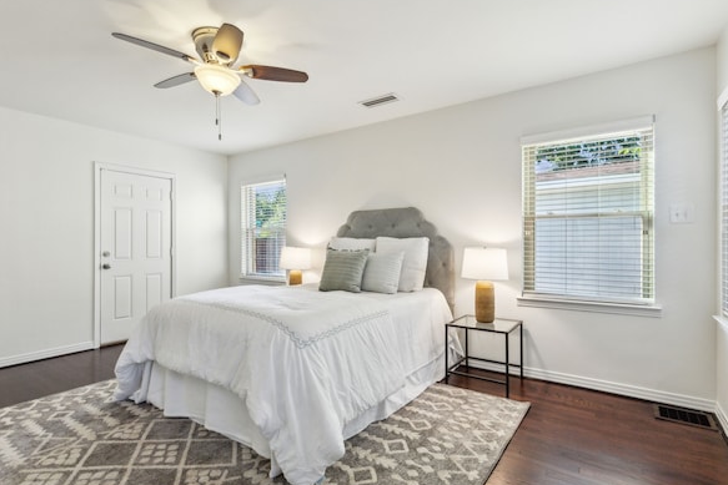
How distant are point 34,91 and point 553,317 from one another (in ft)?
15.2

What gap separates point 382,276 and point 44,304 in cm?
341

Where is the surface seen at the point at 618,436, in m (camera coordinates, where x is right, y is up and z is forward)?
(1.47, -1.13, 2.21)

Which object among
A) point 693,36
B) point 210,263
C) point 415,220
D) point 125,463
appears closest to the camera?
point 125,463

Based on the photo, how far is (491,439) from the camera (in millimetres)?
2156

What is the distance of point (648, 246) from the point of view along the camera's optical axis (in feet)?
8.91

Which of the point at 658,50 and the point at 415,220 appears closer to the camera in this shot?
the point at 658,50

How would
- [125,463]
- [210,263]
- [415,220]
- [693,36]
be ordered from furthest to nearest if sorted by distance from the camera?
[210,263] → [415,220] → [693,36] → [125,463]

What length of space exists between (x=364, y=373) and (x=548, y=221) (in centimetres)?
200

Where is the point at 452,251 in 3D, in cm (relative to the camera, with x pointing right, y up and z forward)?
(82, -8, 354)

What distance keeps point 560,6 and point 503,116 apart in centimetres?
120

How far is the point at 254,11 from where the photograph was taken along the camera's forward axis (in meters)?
2.12

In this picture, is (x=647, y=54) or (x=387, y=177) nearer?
(x=647, y=54)

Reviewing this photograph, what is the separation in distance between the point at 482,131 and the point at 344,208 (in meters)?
1.69

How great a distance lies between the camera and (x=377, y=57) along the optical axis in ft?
8.75

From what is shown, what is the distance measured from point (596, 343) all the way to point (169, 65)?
3.73 metres

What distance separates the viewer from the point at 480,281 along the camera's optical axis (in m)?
3.33

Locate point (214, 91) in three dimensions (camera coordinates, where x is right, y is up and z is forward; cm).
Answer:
(-91, 91, 231)

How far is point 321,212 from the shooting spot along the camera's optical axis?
4522 millimetres

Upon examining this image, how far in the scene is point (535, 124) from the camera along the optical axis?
3.15m

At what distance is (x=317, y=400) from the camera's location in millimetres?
1772

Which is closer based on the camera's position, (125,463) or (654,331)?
(125,463)

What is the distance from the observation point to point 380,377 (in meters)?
2.27
